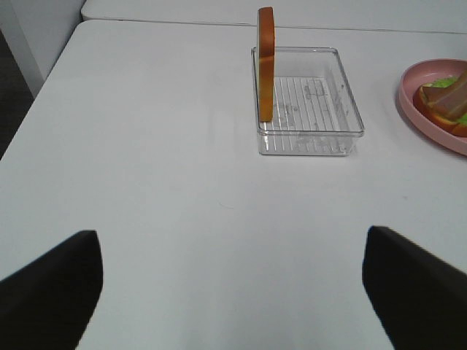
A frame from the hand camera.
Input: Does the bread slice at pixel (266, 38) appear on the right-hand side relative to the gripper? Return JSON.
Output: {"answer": true}
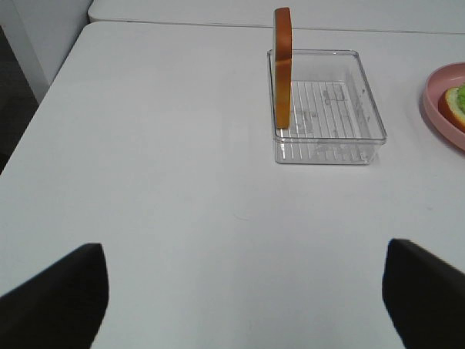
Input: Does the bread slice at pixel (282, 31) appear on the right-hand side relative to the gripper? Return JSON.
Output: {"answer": true}
